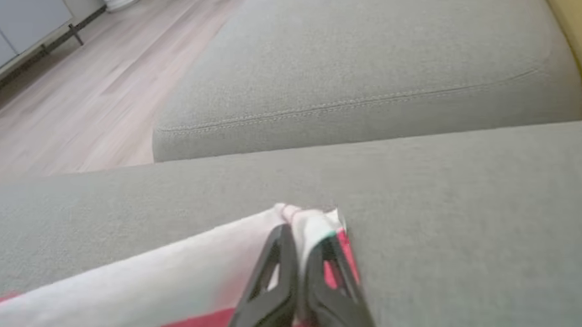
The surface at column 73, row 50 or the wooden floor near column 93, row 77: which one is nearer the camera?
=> wooden floor near column 93, row 77
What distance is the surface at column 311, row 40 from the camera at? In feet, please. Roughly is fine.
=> 2
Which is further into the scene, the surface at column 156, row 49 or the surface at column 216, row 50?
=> surface at column 156, row 49
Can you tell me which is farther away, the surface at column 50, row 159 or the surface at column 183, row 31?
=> surface at column 183, row 31
